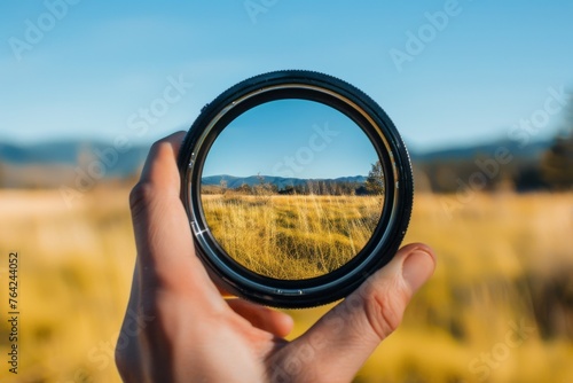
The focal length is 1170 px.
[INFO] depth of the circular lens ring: 40.8 cm
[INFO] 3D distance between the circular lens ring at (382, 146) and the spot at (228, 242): 6.4 cm
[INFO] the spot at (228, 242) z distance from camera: 41.7 cm
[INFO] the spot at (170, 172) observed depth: 37.8 cm
